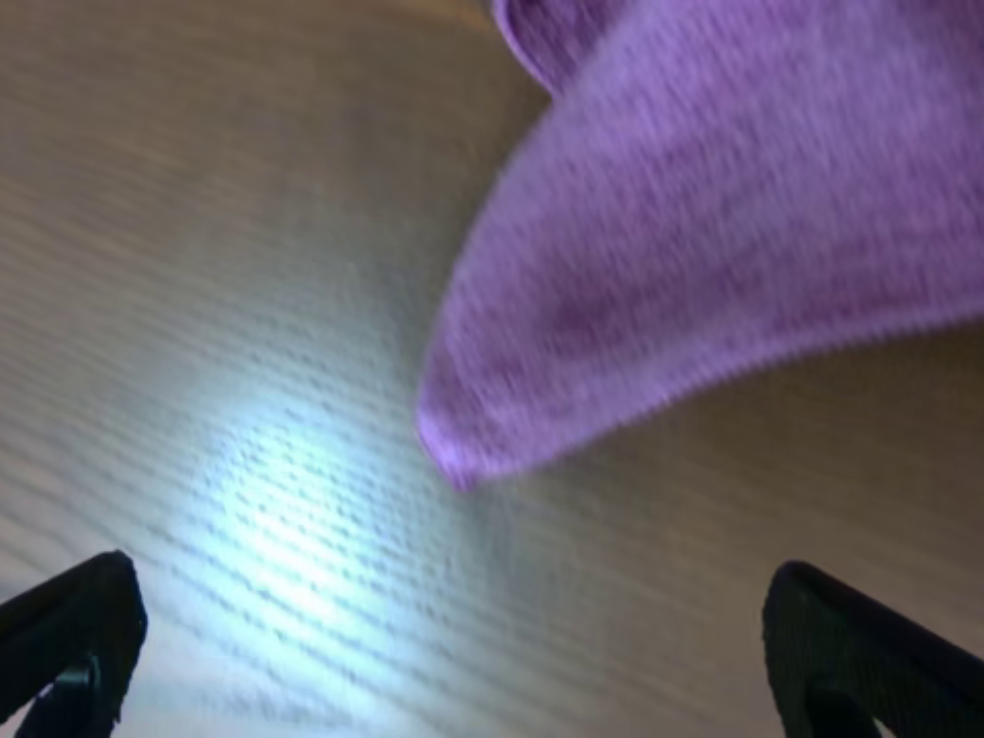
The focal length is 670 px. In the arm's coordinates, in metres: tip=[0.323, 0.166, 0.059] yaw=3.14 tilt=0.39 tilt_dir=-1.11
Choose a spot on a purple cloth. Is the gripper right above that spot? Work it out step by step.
Purple cloth: pixel (806, 177)
Going straight down, the gripper lands at: (499, 485)
Error right in the picture: about 0.062 m
Error up in the picture: about 0.070 m
Picture right, in the arm's axes = (cos(yaw), sin(yaw)) = (cos(3.14), sin(3.14)) = (-1.000, 0.002)
Picture up, in the arm's axes = (-sin(yaw), cos(yaw)) = (-0.002, -1.000)
Move = error right * picture right + error up * picture up = 0.062 * (-1.000, 0.002) + 0.070 * (-0.002, -1.000) = (-0.062, -0.070) m
Goal = tip + move = (0.323, 0.166) + (-0.062, -0.070) = (0.261, 0.096) m
Length of the move = sqrt((-0.062)^2 + (-0.070)^2) = 0.094 m
Lined up (within 0.02 m)? 0.094 >= 0.02, so no
